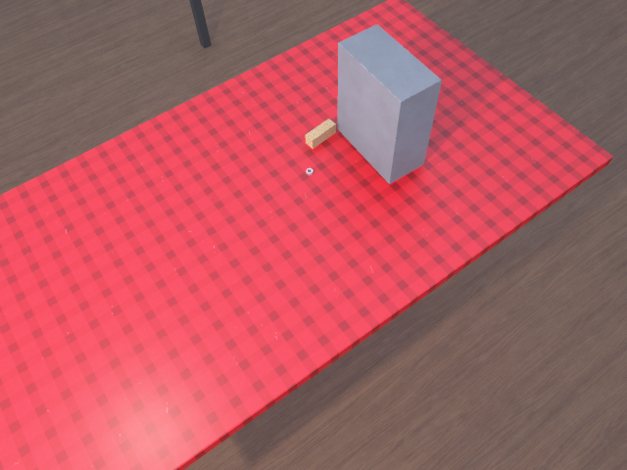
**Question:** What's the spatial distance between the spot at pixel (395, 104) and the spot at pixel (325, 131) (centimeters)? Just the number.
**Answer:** 25.1

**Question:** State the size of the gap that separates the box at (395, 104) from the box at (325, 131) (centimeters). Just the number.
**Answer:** 0.8

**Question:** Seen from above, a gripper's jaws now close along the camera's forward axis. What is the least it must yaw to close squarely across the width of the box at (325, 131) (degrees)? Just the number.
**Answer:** 42

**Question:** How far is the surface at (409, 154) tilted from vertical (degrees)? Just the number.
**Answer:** 0

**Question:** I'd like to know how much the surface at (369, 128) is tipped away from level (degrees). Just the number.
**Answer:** 90

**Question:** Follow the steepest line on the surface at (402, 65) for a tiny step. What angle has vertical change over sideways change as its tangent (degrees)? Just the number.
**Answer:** 0

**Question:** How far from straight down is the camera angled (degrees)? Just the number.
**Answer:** 32

